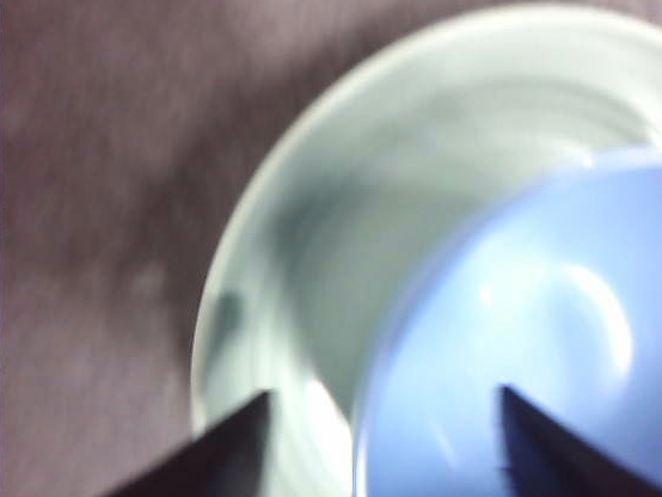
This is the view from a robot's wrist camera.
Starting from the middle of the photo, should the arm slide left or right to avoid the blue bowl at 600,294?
Left
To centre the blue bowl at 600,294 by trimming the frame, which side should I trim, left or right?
Left
